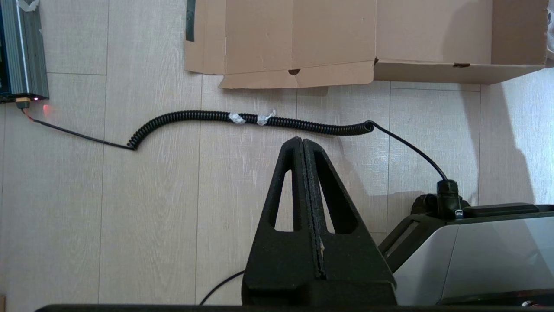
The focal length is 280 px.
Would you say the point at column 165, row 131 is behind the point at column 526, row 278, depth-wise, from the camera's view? yep
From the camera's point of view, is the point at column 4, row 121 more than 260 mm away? yep
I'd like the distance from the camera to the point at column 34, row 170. 600 mm
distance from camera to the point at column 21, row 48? 536 mm
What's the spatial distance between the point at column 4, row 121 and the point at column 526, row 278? 994 mm
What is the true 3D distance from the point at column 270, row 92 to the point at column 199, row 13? 228 mm
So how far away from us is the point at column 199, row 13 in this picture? 604 mm
